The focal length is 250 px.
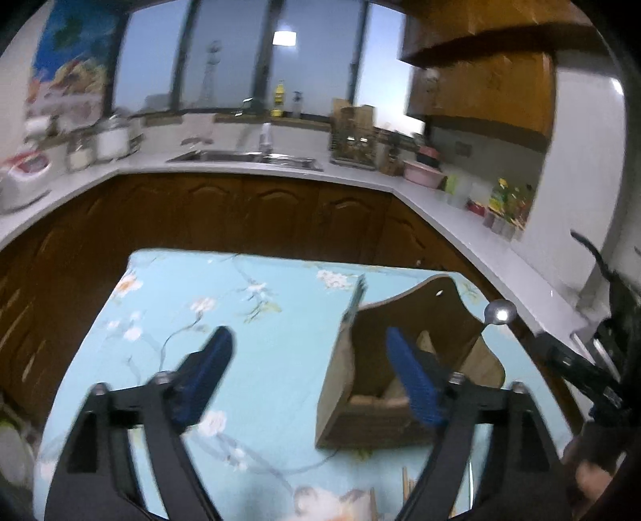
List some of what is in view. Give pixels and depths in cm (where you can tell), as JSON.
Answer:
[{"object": "white counter", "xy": [440, 200]}, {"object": "light blue tablecloth", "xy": [240, 289], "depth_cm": 40.5}, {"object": "sink", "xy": [244, 156]}, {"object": "wooden holder", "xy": [360, 384]}, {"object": "spoon", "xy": [499, 311], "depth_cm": 18.1}, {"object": "fork", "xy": [356, 296]}]

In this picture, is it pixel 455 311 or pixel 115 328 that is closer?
pixel 455 311

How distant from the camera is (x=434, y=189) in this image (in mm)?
1389

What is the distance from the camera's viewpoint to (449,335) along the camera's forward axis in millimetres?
190

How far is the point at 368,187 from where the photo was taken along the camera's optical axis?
3.748 feet

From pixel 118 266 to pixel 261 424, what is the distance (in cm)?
133.3

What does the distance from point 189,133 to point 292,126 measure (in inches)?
27.57

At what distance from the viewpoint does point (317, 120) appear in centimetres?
150.7

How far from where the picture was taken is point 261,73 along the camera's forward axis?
1351 mm

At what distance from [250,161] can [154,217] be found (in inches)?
23.82

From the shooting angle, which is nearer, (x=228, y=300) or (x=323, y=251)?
(x=228, y=300)

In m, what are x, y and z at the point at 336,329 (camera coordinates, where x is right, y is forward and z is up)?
(0.042, 0.362, -0.100)

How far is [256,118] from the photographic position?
1.377 metres

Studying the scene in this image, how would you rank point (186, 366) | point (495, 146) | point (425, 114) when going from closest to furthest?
1. point (186, 366)
2. point (495, 146)
3. point (425, 114)

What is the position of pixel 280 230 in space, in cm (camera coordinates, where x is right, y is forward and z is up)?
(-14.1, 122.3, 16.3)

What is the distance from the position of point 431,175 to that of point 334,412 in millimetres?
1550

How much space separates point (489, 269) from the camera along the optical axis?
0.519 meters

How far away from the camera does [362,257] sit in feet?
4.427
